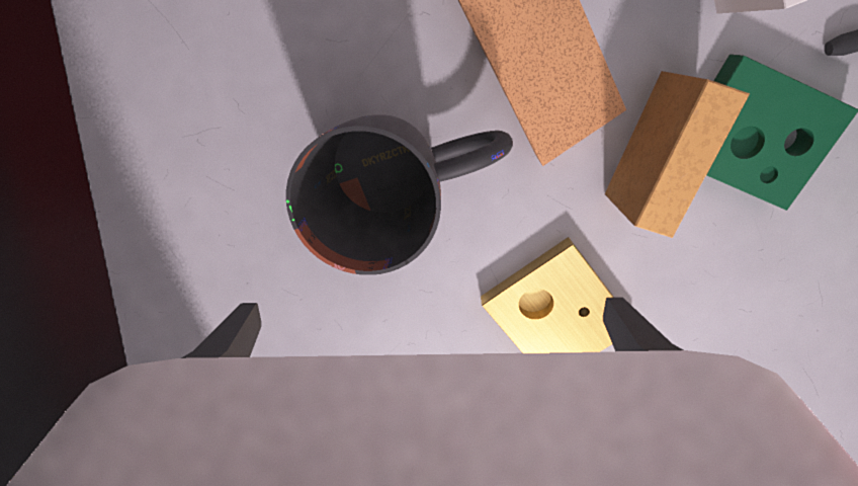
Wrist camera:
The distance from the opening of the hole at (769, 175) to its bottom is 0.4cm.
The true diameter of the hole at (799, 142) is 1.6cm.
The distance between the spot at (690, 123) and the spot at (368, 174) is 17.9cm.
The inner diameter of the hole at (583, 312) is 0.8cm.
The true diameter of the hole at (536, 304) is 2.3cm.
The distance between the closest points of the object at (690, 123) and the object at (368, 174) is 7.3cm.
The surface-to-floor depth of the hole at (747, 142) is 0.7cm.
